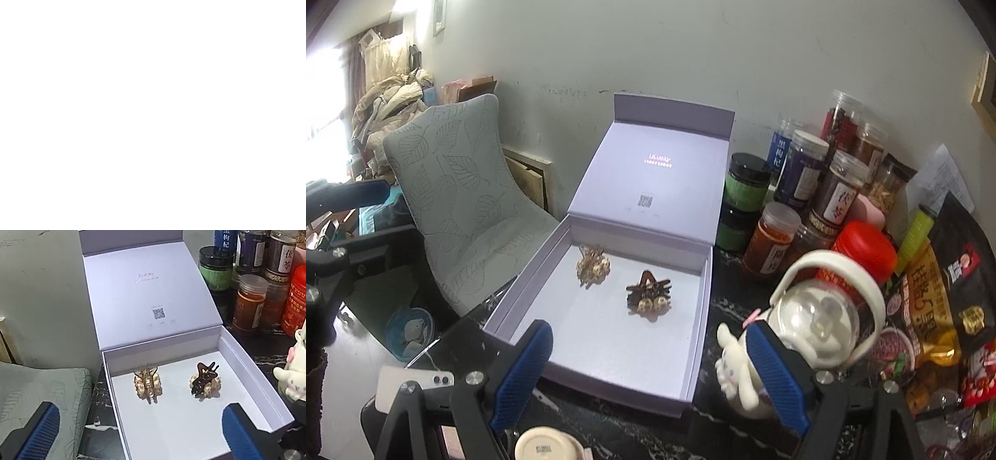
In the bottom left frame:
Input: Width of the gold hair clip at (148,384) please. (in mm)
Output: 42 mm or so.
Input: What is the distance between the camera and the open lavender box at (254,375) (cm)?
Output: Its depth is about 35.9 cm.
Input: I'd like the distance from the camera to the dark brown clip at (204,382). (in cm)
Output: Roughly 37.5 cm from the viewpoint.
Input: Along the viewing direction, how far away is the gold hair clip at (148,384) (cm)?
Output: 38.7 cm.
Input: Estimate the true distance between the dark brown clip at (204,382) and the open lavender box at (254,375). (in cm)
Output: Roughly 8.1 cm in a straight line.
